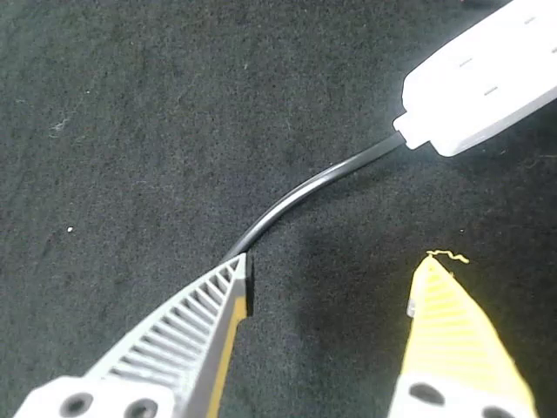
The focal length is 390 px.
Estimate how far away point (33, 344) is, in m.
0.171
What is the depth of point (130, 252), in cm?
16.5
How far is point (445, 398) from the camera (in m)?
0.069
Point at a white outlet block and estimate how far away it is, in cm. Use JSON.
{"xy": [487, 77], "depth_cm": 11.6}
